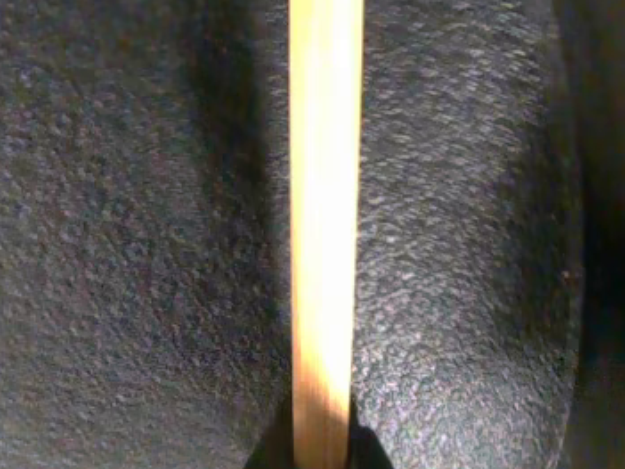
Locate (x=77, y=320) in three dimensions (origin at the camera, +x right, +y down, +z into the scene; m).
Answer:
(-0.035, 0.013, 0.086)

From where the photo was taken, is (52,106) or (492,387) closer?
(52,106)

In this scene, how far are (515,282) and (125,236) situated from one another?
0.200ft

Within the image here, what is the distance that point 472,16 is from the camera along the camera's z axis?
0.261 feet

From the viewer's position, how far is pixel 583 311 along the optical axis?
0.315ft

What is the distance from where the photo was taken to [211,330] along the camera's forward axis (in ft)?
0.292

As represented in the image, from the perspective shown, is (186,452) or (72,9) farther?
(186,452)

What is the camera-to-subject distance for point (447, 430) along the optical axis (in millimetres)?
100

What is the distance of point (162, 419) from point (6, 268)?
33 millimetres

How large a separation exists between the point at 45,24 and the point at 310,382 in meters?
0.058

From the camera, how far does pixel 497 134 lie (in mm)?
85

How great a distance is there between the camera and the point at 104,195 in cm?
8.1

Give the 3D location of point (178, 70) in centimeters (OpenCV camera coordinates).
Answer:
(-1.8, -2.2, 7.7)

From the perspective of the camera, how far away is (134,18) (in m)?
0.075

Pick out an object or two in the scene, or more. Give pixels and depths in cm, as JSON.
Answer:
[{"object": "chopstick", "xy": [326, 139], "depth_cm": 6.8}]

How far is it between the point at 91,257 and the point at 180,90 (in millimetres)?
27

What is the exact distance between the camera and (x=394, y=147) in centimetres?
8.4
